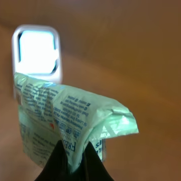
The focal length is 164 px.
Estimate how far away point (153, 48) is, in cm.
45.3
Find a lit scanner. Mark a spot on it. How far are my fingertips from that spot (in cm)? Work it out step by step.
Where the fingertips would meet: at (79, 149), depth ≈ 9.5 cm
Lit scanner: at (37, 53), depth ≈ 31.5 cm
Forward = object depth - fingertip depth = 31.5 - 9.5 = 22.0 cm
Right of the fingertips ≈ -8.2 cm
Down from the fingertips ≈ -10.6 cm
Total distance = sqrt(forward^2 + right^2 + down^2) = sqrt(22.0^2 + (-8.2)^2 + (-10.6)^2) = 25.8 cm
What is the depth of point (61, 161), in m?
0.070
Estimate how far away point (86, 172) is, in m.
0.062
